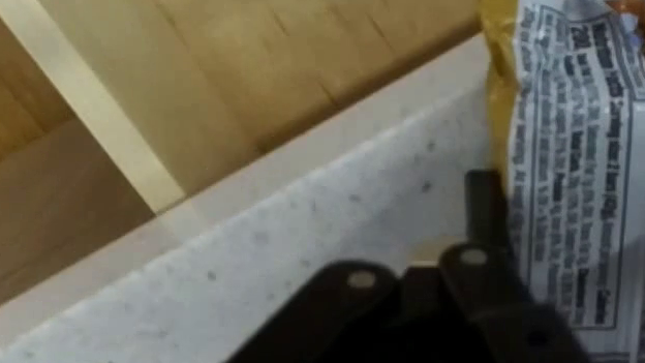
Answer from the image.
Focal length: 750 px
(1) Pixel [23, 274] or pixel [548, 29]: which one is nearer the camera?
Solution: Pixel [548, 29]
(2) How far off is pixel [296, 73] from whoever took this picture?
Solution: Approximately 33.5 cm
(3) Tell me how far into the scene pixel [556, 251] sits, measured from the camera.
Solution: Approximately 14.8 cm
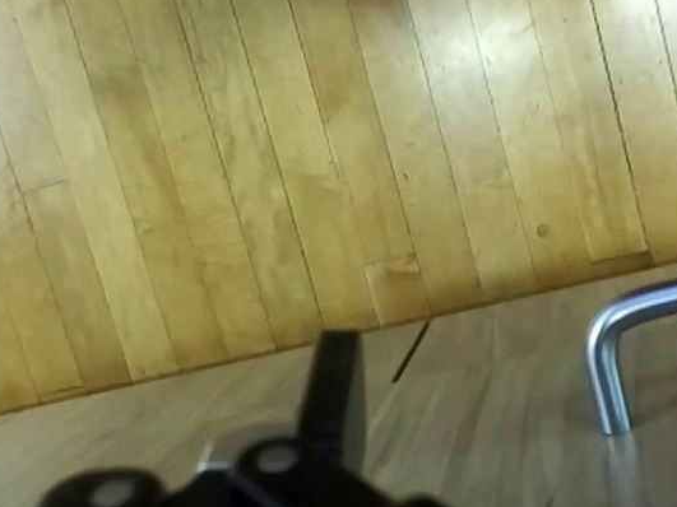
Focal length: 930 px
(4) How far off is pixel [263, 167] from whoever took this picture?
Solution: Approximately 98.6 cm
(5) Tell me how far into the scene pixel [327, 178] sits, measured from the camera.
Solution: Approximately 97.2 cm
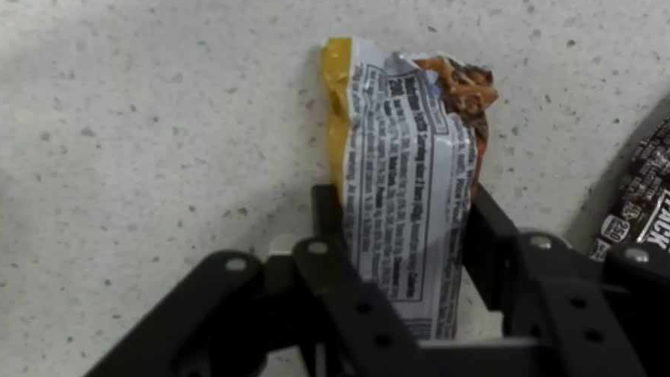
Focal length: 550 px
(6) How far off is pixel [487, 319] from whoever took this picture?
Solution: Approximately 20.9 cm
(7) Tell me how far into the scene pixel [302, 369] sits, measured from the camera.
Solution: Approximately 20.5 cm
